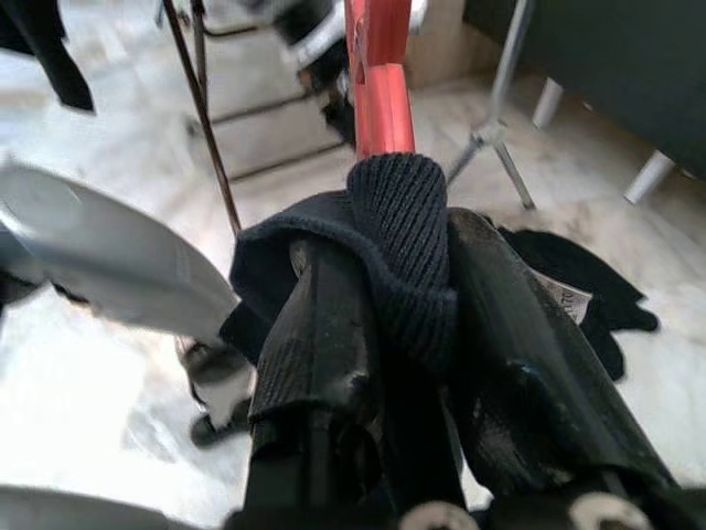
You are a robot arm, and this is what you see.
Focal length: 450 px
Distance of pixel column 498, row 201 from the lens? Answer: Pixel column 498, row 201 has a depth from the camera of 112.7 centimetres.
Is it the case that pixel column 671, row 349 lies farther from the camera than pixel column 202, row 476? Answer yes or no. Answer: yes
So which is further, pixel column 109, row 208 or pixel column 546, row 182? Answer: As for pixel column 109, row 208 and pixel column 546, row 182, the farther away is pixel column 546, row 182.
